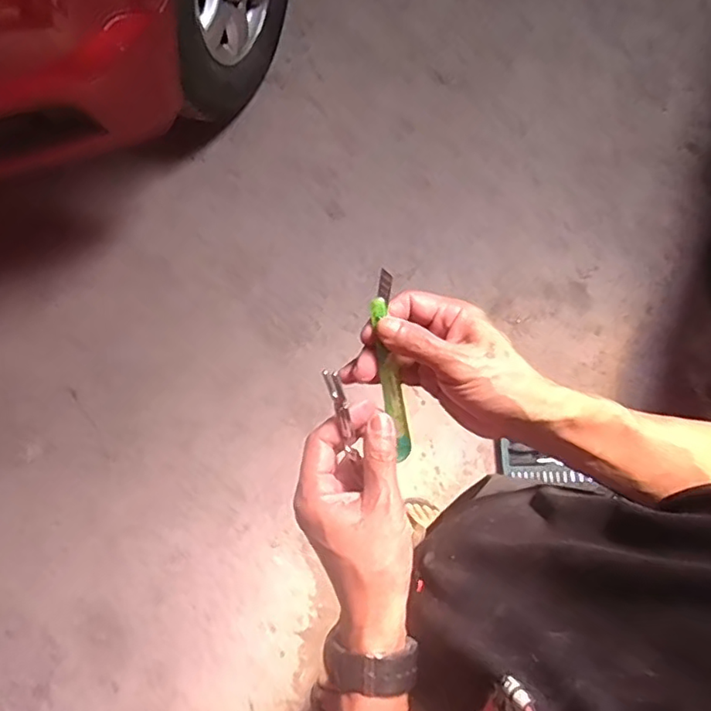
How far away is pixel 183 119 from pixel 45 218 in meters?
0.457

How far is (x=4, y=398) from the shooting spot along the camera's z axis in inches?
57.37

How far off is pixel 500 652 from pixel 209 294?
53.05 inches

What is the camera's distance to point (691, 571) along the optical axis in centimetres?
27.7

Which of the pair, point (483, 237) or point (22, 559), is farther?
point (483, 237)

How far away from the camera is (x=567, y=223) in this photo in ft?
5.425

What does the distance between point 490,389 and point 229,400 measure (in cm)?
112.7

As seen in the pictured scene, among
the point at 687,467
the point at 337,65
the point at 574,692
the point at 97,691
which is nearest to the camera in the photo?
the point at 574,692

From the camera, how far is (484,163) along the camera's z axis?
1.725m

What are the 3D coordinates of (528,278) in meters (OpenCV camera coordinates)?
(0.464, -0.205, 1.588)

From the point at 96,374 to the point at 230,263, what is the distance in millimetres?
444

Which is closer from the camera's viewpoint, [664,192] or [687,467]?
[687,467]

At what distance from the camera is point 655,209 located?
1.669 meters

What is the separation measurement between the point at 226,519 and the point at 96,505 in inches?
12.25

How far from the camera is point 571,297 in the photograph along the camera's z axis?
157.0cm

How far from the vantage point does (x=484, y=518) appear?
447 mm

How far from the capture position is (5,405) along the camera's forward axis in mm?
1452

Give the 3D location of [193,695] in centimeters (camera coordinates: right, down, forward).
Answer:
(-34.4, 72.1, 126.1)

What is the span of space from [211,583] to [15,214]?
42.78 inches

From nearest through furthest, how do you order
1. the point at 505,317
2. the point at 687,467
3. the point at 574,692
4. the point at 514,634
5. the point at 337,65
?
1. the point at 574,692
2. the point at 514,634
3. the point at 687,467
4. the point at 505,317
5. the point at 337,65

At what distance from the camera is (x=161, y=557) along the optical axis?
4.466 feet

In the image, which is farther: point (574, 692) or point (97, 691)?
point (97, 691)

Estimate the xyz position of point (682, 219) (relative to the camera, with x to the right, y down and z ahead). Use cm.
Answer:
(92.1, -38.4, 167.2)
